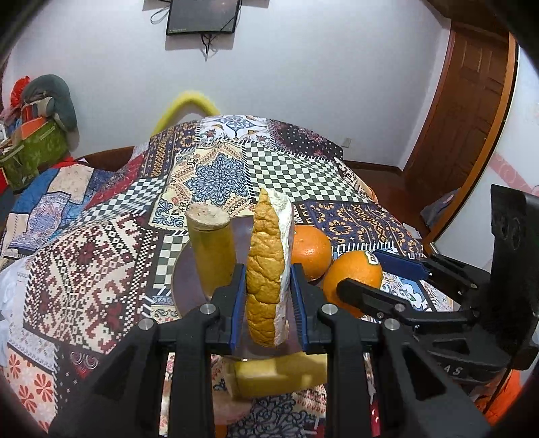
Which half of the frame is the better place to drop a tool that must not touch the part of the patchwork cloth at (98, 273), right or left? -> Right
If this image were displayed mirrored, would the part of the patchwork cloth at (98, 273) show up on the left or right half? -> Right
